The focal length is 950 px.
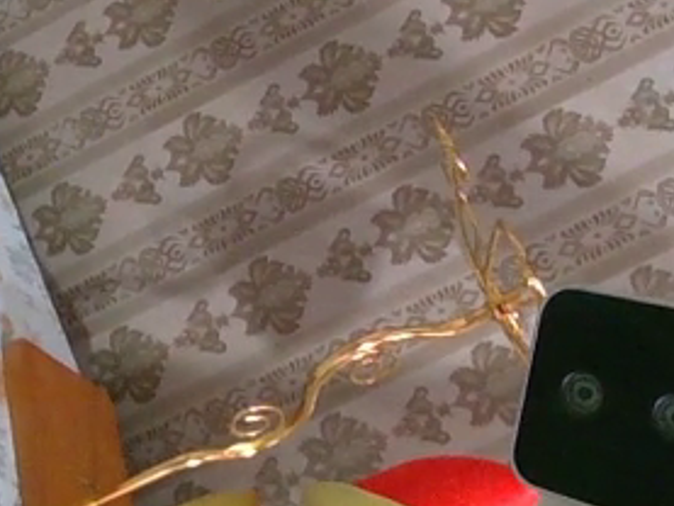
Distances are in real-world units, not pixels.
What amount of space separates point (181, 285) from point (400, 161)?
213 mm

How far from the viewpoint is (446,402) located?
2.518 feet

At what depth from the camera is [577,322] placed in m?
0.194

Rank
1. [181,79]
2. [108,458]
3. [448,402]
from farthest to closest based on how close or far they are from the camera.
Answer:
[181,79] > [448,402] > [108,458]

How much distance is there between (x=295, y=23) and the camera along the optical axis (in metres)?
0.817

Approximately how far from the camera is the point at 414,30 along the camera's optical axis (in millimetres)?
801

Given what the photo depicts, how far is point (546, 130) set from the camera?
77.9 cm

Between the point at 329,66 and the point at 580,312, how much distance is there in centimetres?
64.1

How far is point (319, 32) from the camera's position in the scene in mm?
813

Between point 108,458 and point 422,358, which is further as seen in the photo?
point 422,358

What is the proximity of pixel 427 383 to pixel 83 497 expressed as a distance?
0.284m

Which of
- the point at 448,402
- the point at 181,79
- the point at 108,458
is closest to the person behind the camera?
the point at 108,458

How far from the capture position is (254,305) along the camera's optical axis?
799 millimetres

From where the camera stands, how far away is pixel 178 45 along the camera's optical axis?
2.724 feet

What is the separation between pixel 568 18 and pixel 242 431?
16.93 inches

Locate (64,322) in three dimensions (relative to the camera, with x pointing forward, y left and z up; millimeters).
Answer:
(821, 239, -61)

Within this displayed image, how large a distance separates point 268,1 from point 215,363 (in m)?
0.318

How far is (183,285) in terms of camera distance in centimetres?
80.9

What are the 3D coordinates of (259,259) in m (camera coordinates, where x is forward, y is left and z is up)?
(0.802, 0.067, -0.005)

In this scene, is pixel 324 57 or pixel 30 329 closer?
pixel 30 329

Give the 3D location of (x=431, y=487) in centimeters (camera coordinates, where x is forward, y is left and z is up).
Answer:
(53.8, -5.1, -12.9)

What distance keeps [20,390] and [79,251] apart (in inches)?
8.54

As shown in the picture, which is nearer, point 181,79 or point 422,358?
point 422,358
